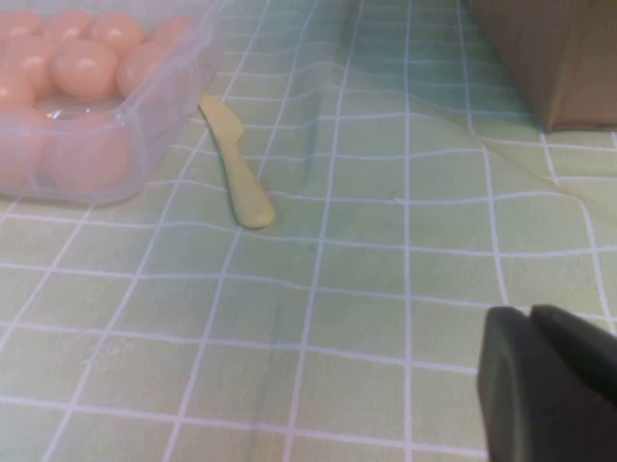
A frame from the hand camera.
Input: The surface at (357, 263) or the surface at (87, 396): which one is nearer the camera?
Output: The surface at (87, 396)
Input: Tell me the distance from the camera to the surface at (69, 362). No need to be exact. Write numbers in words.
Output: Twenty-seven centimetres
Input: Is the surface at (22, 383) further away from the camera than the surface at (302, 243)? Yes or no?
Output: No
